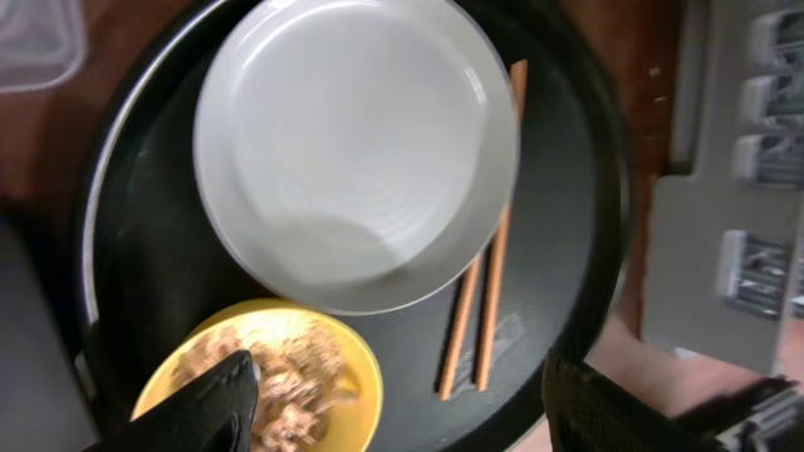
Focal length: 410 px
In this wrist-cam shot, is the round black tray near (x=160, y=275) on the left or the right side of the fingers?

Left

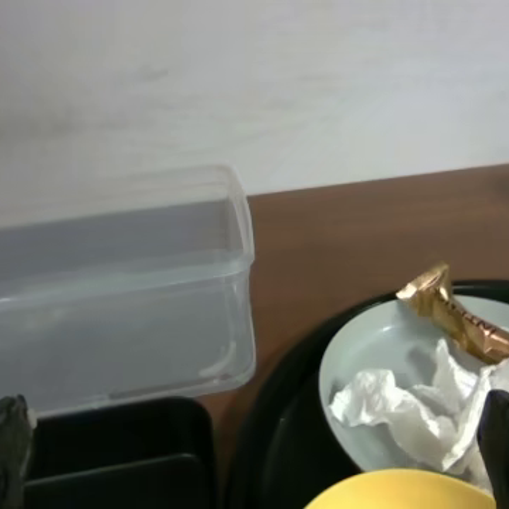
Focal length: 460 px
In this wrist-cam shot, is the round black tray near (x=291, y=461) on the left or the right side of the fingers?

Right

